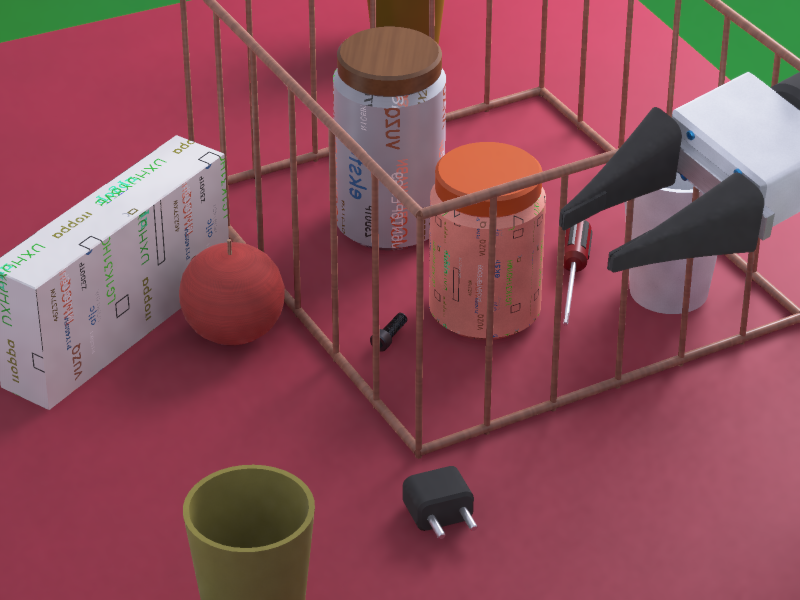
[request] Pick the farther one: the spot at pixel (761, 191) or the box at (107, 270).
[reply] The box at (107, 270).
[request] Check whether the distance from the camera to the spot at pixel (513, 257) is below 110cm. Return a boolean.
[reply] False
[request] Work out which of the spot at pixel (313, 186) and the spot at pixel (684, 149) is closer to the camera.
[reply] The spot at pixel (684, 149).
[request] How far from the camera would you say the jar at (390, 127) is?
[reply] Approximately 144cm.
[request] how far between the box at (107, 270) and the spot at pixel (313, 186)
[reply] Approximately 23cm.
[request] depth from camera for the plug at (439, 499)
[reply] Approximately 127cm.
